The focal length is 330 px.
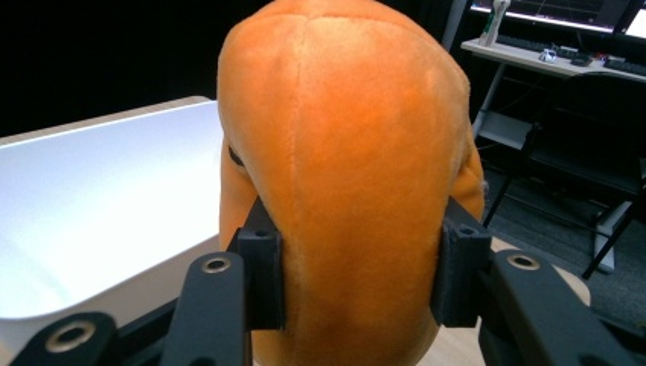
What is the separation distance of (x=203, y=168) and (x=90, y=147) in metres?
0.126

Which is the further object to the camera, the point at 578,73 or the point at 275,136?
the point at 578,73

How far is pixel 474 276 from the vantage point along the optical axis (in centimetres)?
7.4

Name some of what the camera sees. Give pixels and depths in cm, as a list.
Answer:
- orange plush toy (351,170): 6.9 cm
- bin (93,221): 31.9 cm

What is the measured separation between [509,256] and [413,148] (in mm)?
31

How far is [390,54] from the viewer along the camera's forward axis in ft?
0.224

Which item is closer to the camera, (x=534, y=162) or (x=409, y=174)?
(x=409, y=174)

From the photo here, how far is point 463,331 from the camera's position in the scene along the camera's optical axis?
1.108 feet

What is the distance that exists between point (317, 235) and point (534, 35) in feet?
6.070

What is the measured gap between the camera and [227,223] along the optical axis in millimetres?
102

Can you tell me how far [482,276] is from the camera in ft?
0.236

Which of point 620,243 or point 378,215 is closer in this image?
point 378,215

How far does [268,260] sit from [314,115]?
3.2cm

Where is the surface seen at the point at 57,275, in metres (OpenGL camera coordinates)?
(-0.251, -0.087, -0.311)

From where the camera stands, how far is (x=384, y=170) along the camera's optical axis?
0.227ft

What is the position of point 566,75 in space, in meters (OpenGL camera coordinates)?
(0.874, 0.387, -1.172)

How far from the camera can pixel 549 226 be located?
5.235 ft

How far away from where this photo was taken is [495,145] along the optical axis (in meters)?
1.904
